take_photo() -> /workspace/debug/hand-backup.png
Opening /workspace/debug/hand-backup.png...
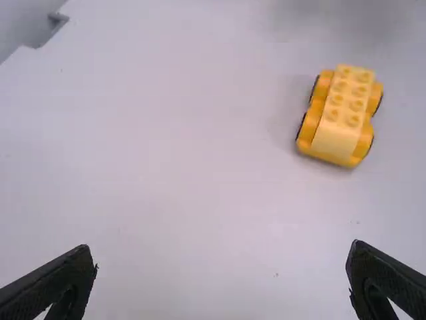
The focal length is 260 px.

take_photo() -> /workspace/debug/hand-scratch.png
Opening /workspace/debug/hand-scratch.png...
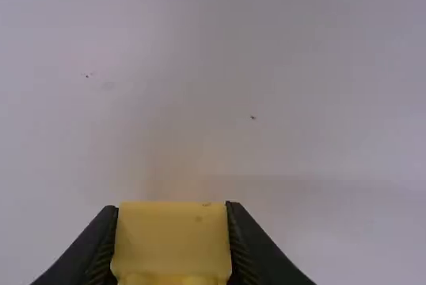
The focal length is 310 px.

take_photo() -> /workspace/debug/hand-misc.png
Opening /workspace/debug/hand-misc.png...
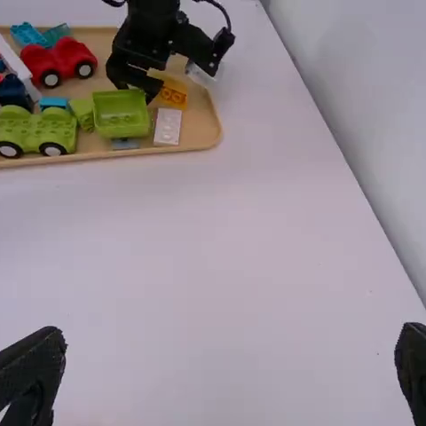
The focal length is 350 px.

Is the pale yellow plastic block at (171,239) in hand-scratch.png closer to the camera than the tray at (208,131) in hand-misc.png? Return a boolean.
true

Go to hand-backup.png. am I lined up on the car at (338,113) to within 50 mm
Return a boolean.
false

